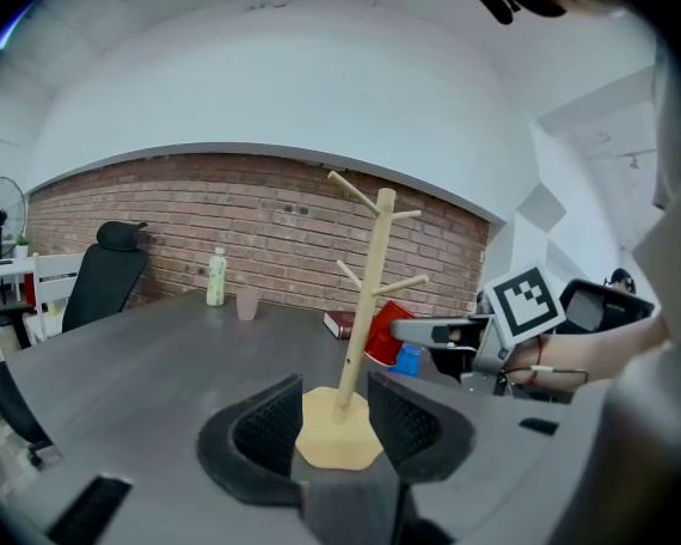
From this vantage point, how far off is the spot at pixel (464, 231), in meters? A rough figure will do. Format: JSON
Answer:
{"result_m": 0.91}
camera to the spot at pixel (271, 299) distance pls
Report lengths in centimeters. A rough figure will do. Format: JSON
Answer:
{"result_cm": 81}
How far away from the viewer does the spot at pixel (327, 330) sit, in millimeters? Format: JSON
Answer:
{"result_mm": 620}
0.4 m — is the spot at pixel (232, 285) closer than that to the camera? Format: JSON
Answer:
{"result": false}
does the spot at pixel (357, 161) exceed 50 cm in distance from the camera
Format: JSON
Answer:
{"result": true}
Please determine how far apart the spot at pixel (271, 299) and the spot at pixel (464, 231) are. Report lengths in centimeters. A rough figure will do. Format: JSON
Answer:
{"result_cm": 110}
